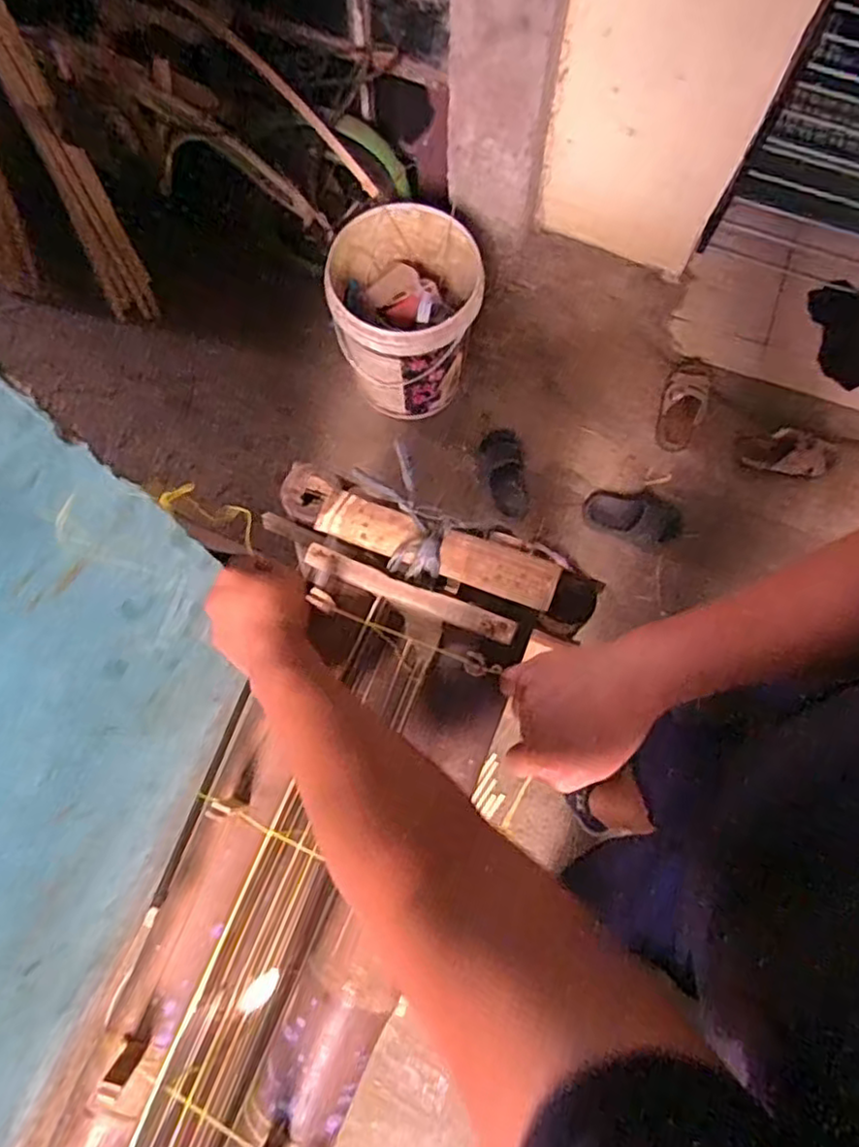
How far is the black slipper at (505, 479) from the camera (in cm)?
157.3
